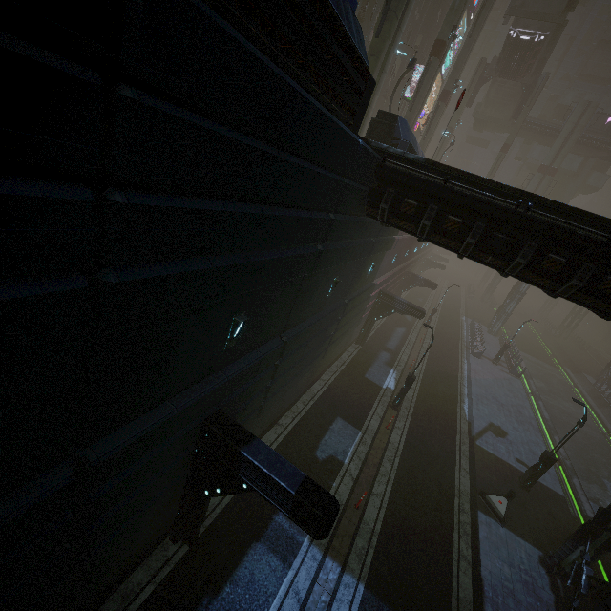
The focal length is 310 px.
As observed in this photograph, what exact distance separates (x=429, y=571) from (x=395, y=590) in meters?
1.73

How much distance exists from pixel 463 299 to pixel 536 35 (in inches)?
1410

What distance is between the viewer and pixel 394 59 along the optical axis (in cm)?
3228

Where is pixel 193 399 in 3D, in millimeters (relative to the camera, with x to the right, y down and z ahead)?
(-2371, 1988, 6457)

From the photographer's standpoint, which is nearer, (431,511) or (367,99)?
(367,99)

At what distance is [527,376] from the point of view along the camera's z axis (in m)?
32.6

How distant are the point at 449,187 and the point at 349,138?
3357 millimetres

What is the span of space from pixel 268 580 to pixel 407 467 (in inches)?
331

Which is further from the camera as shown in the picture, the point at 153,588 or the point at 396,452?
the point at 396,452

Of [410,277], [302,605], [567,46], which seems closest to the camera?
[302,605]

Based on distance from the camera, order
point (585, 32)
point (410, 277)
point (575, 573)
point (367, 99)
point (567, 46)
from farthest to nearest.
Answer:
point (567, 46) > point (585, 32) > point (410, 277) > point (575, 573) > point (367, 99)

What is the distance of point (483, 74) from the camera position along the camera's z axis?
39.4 m

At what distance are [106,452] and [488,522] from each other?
16.1 metres

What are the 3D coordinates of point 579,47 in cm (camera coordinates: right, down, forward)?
(4320, -4079, 4825)

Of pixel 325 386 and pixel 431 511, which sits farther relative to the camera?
pixel 325 386

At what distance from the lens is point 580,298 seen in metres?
8.06

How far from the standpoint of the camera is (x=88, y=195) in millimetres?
2859

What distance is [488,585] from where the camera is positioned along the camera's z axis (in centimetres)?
1116

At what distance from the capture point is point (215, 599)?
8.30 meters

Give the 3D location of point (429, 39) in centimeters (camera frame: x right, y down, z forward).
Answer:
(1363, -2932, 3369)

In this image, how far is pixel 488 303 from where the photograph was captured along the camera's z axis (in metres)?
58.4

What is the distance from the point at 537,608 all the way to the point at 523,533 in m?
3.20

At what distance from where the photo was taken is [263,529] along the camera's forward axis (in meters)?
10.2
